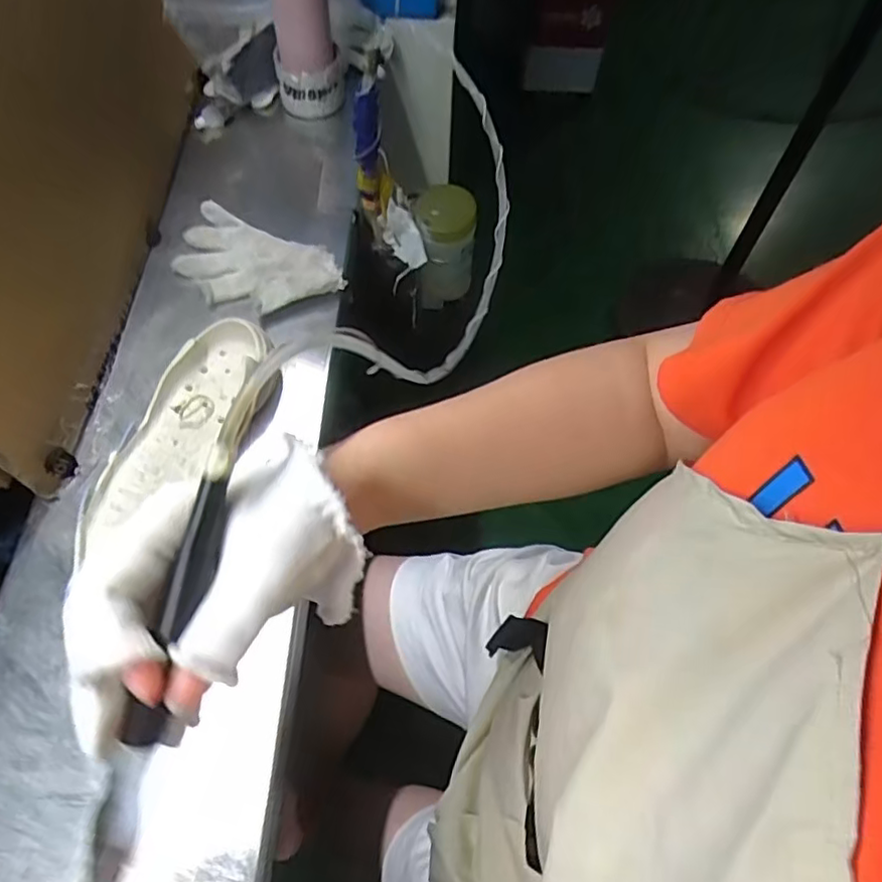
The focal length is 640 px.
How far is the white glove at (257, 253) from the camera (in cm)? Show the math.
Endpoints: (186, 229), (337, 291)
Actual size ≈ 16.9 cm
Apparent size = sqrt((337 - 186)^2 + (291 - 229)^2) = 163 px
Depth = focal length * actual size / apparent size = 640 * 16.9 / 163 = 66.4 cm
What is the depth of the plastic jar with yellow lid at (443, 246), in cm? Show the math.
Endpoints: (442, 184), (451, 301)
Actual size ≈ 15.5 cm
Apparent size = sqrt((451 - 442)^2 + (301 - 184)^2) = 117 px
Depth = focal length * actual size / apparent size = 640 * 15.5 / 117 = 84.8 cm
